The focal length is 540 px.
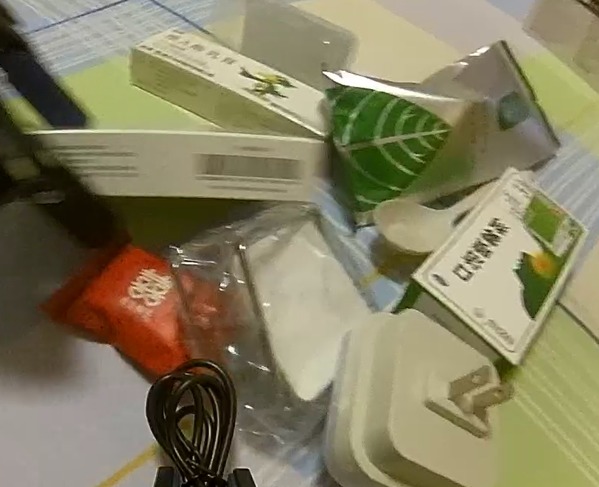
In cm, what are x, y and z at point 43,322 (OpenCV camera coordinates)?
(-9.9, 2.9, 19.7)

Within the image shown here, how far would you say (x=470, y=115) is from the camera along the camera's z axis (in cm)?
28.1

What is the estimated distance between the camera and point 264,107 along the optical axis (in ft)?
0.922

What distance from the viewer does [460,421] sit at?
17.0cm

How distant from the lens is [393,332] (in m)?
0.183

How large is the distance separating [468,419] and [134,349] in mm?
118

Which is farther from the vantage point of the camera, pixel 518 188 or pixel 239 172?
pixel 518 188

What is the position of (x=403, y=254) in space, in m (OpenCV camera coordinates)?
(0.050, 0.004, 0.264)

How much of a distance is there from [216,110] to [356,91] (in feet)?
0.249

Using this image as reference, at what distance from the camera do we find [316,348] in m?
0.191

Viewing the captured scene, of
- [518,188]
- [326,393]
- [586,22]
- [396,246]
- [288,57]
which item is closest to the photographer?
[326,393]

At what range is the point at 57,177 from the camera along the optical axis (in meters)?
0.160

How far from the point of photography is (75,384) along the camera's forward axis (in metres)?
0.184

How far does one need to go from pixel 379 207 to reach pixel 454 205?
0.198ft

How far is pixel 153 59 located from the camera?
0.972 ft

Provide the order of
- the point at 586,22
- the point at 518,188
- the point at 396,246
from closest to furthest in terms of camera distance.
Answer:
the point at 396,246 < the point at 518,188 < the point at 586,22

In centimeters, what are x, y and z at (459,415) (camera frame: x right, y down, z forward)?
(5.4, 5.3, 16.9)

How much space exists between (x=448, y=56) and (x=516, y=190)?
0.194 metres

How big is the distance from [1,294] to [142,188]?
0.074 metres

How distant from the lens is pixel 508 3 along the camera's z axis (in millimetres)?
563

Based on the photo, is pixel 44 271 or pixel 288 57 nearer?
pixel 44 271

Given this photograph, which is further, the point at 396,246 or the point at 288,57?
the point at 288,57

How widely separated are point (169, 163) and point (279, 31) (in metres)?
0.161
